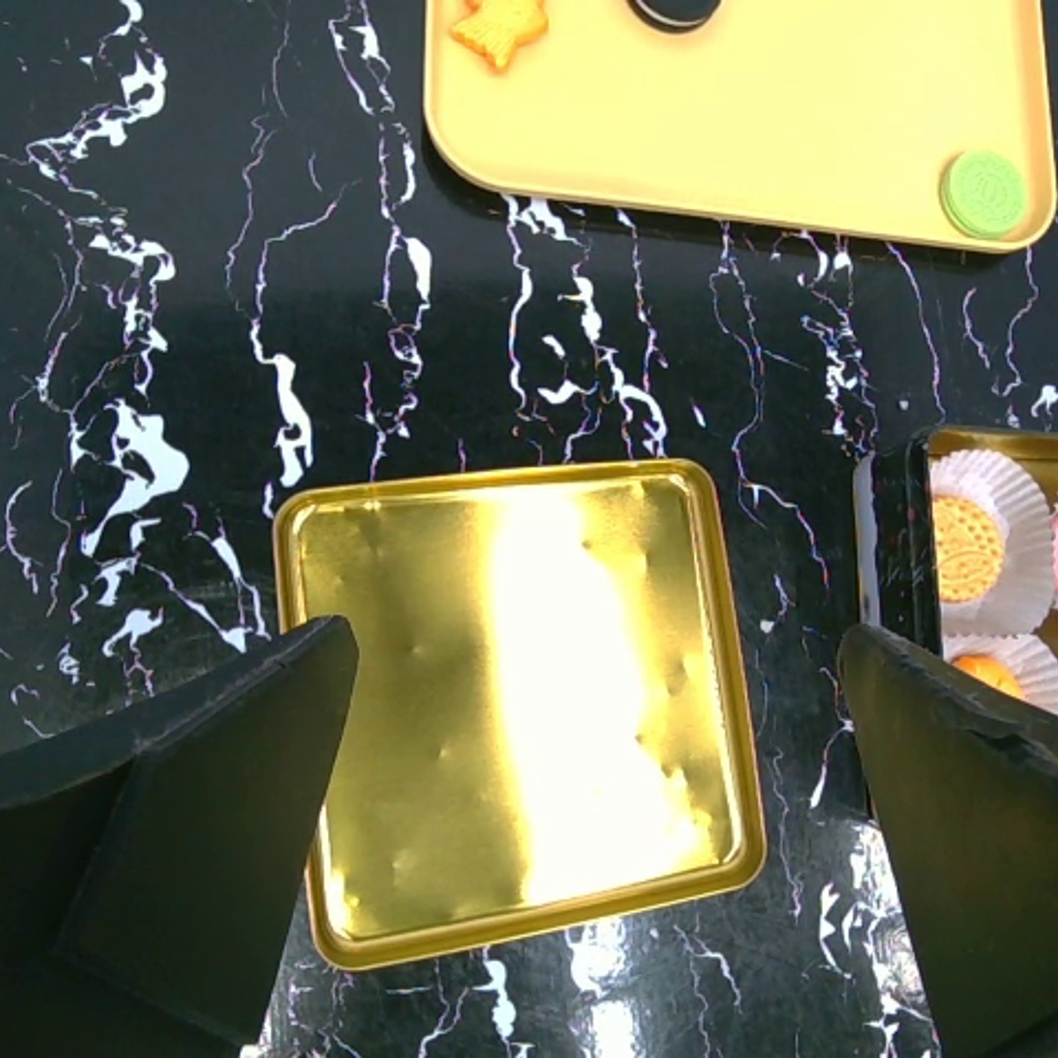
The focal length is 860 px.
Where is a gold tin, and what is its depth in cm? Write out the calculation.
Position in the image: (545, 770)
Opposite edges: (493, 472), (544, 930)
Size in pixels = sqrt((544 - 493)^2 + (930 - 472)^2) = 461 px
Actual size ≈ 17.9 cm
Distance from the camera = focal length * actual size / size in pixels = 860 * 17.9 / 461 = 33.4 cm
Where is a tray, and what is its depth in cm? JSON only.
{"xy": [823, 115], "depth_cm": 40.8}
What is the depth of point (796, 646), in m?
0.373
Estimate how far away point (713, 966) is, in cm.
34.6
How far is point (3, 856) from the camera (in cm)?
6.3
